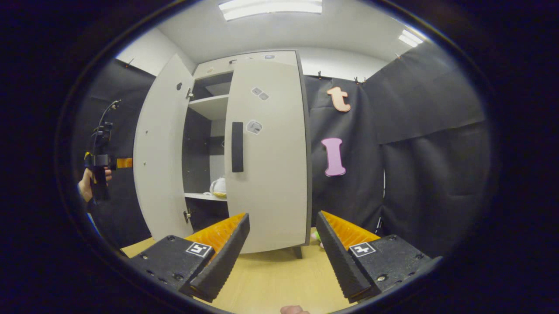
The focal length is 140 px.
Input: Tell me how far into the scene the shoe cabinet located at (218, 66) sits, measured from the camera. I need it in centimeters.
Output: Estimated at 48.5 cm.
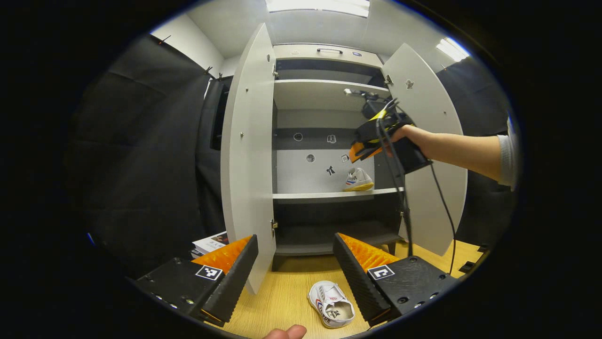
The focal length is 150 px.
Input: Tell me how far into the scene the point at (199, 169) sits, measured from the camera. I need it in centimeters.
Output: Estimated at 77.5 cm.
